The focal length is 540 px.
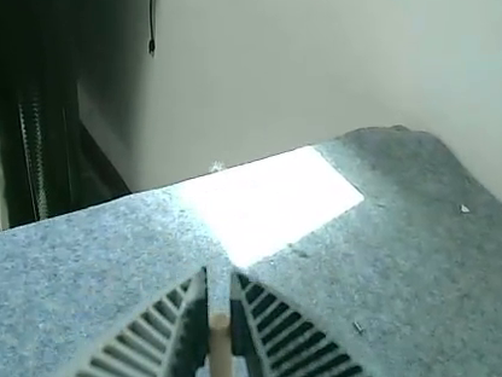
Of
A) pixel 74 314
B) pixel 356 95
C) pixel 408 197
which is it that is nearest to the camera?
pixel 74 314

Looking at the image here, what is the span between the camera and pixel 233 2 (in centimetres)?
81.6

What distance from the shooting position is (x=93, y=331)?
1.135 feet

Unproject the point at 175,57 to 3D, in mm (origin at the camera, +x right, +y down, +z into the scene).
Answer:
(-141, -246, 1026)

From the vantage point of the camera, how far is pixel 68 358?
1.087 ft

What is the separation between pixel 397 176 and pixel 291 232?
130 millimetres

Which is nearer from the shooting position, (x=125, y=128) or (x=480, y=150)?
(x=480, y=150)

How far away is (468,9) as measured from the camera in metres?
0.489

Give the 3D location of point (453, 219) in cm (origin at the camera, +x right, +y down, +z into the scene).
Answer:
(17.1, 2.6, 45.8)

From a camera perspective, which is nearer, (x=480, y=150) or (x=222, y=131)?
(x=480, y=150)

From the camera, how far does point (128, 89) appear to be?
127.3cm

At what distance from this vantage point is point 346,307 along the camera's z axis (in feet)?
1.239

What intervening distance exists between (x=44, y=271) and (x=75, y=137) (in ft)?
2.871

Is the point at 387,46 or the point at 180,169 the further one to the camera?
the point at 180,169

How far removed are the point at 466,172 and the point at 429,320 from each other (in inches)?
7.43

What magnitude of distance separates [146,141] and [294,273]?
0.919 metres

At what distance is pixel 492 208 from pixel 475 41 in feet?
0.498

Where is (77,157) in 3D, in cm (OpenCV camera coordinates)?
(-39.0, -6.9, 124.1)

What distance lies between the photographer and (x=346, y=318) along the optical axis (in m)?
0.370

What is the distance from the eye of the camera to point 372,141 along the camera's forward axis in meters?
0.530

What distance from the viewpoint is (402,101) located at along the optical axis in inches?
22.98

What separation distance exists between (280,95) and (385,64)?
0.685ft

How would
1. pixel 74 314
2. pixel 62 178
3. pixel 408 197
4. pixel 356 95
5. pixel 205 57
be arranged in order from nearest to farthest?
pixel 74 314 < pixel 408 197 < pixel 356 95 < pixel 205 57 < pixel 62 178
